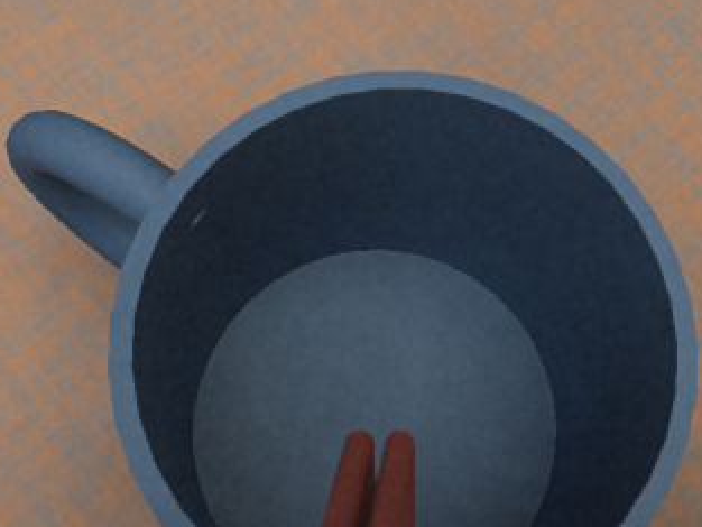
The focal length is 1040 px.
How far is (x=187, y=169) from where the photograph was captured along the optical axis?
0.148 m

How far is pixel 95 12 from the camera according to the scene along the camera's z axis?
0.807ft

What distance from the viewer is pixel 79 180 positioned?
160 millimetres

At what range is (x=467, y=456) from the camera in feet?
0.704

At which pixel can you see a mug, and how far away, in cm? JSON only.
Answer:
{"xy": [382, 321], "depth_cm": 22.2}

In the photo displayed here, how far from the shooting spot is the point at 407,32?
0.813ft

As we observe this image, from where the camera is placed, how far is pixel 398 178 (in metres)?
0.187
